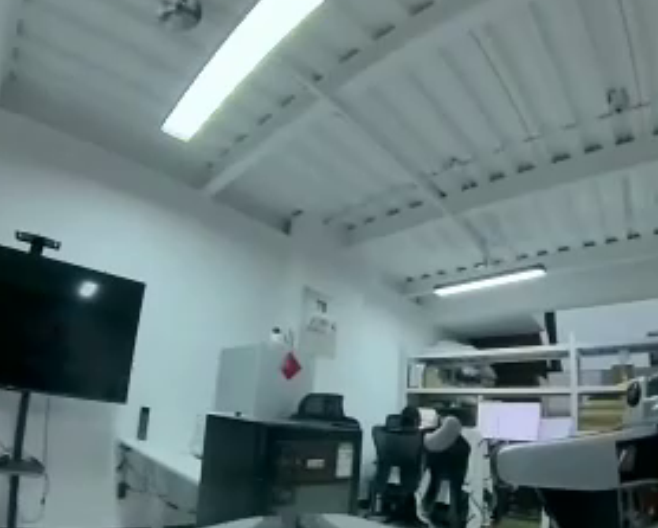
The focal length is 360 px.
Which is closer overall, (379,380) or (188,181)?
(188,181)

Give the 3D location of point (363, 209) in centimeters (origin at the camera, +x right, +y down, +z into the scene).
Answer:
(48.3, -77.1, 509.0)

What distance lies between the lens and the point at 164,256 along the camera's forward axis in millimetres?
3794

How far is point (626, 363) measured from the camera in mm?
4383

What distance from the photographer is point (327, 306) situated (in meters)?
5.133

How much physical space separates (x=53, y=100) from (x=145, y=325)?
2.628 meters

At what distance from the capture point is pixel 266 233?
197.68 inches

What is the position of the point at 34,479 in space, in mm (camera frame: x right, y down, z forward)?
(-2608, 1794, 2161)

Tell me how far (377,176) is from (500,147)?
1.423m

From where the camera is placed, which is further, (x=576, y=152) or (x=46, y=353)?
(x=576, y=152)

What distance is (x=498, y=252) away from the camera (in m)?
5.833

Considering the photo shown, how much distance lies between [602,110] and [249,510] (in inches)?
160.35

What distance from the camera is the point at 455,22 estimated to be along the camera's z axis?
2.168m

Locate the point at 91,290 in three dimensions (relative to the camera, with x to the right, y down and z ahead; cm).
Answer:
(-188.5, 14.7, 249.5)

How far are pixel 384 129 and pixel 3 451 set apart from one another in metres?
4.581

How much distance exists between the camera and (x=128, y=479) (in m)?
2.753

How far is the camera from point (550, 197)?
4261mm

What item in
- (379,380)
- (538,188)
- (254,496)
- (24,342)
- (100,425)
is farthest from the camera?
(379,380)

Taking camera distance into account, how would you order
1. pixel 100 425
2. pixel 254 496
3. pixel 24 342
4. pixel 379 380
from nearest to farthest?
pixel 254 496 < pixel 24 342 < pixel 100 425 < pixel 379 380

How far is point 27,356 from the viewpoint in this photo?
202.8cm

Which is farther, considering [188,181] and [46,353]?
[188,181]

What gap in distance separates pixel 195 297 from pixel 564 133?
14.031 feet

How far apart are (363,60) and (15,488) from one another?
14.014 ft
